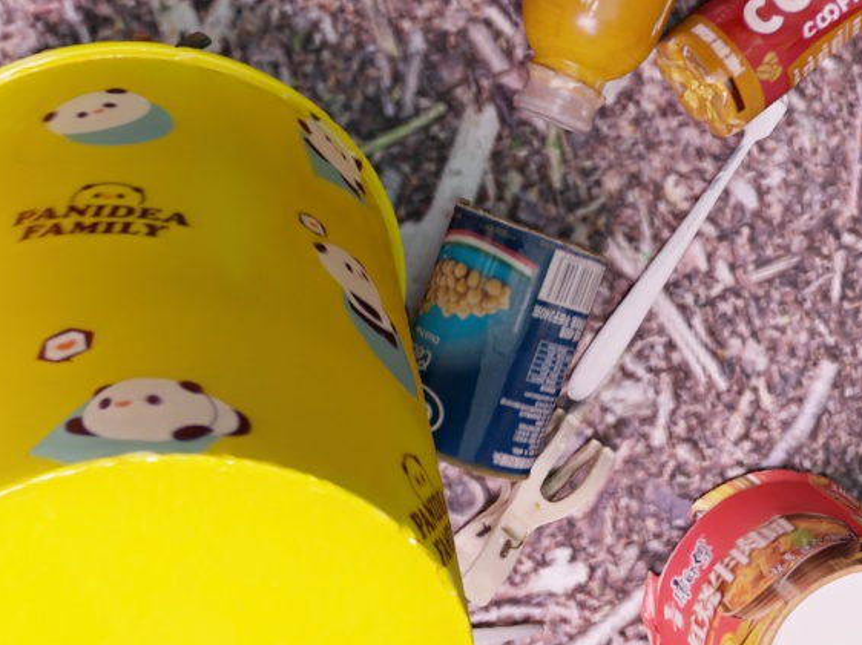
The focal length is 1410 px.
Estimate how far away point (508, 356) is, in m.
0.605
